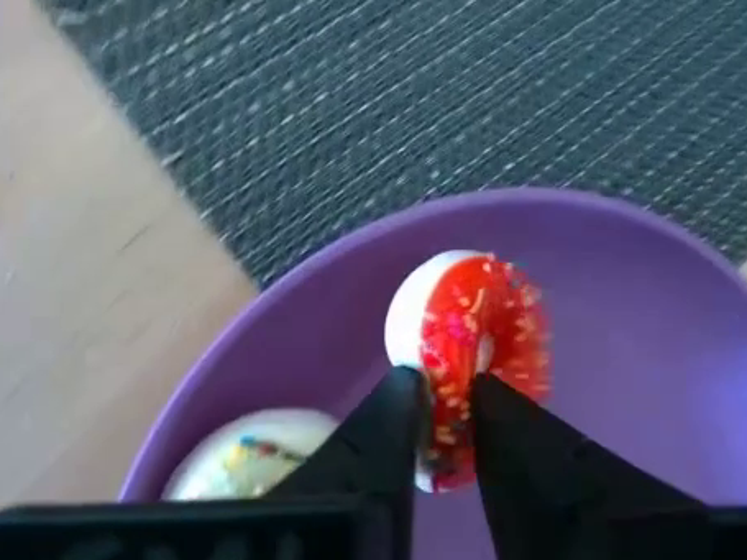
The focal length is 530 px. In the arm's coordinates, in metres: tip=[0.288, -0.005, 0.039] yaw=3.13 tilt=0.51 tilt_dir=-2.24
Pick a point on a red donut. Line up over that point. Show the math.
Red donut: at (472, 348)
Where the gripper would land: (383, 374)
Error right in the image ~ 0.001 m
Error up in the image ~ 0.010 m
Image right, in the arm's axes = (cos(yaw), sin(yaw)) = (cos(3.13), sin(3.13)) = (-1.000, 0.012)
Image up, in the arm's axes = (-sin(yaw), cos(yaw)) = (-0.012, -1.000)
Move = error right * image right + error up * image up = 0.001 * (-1.000, 0.012) + 0.010 * (-0.012, -1.000) = (-0.001, -0.010) m
Goal = tip + move = (0.288, -0.005) + (-0.001, -0.010) = (0.287, -0.015) m
Length of the move = sqrt((-0.001)**2 + (-0.010)**2) = 0.010 m
Lined up before moving (within 0.02 m)? 0.010 < 0.02, so yes
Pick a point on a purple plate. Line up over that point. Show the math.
Purple plate: at (693, 355)
Where the gripper would land: (383, 374)
Error right in the image ~ 0.096 m
Error up in the image ~ 0.005 m
Image right, in the arm's axes = (cos(yaw), sin(yaw)) = (cos(3.13), sin(3.13)) = (-1.000, 0.012)
Image up, in the arm's axes = (-sin(yaw), cos(yaw)) = (-0.012, -1.000)
Move = error right * image right + error up * image up = 0.096 * (-1.000, 0.012) + 0.005 * (-0.012, -1.000) = (-0.096, -0.004) m
Goal = tip + move = (0.288, -0.005) + (-0.096, -0.004) = (0.192, -0.009) m
Length of the move = sqrt((-0.096)**2 + (-0.004)**2) = 0.096 m
Lined up before moving (within 0.02 m)? 0.096 >= 0.02, so no
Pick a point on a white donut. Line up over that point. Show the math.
White donut: at (253, 460)
Where the gripper would land: (383, 374)
Error right in the image ~ -0.039 m
Error up in the image ~ -0.013 m
Image right, in the arm's axes = (cos(yaw), sin(yaw)) = (cos(3.13), sin(3.13)) = (-1.000, 0.012)
Image up, in the arm's axes = (-sin(yaw), cos(yaw)) = (-0.012, -1.000)
Move = error right * image right + error up * image up = -0.039 * (-1.000, 0.012) + (-0.013) * (-0.012, -1.000) = (0.039, 0.013) m
Goal = tip + move = (0.288, -0.005) + (0.039, 0.013) = (0.327, 0.008) m
Length of the move = sqrt(0.039**2 + 0.013**2) = 0.041 m
Lined up before moving (within 0.02 m)? 0.041 >= 0.02, so no
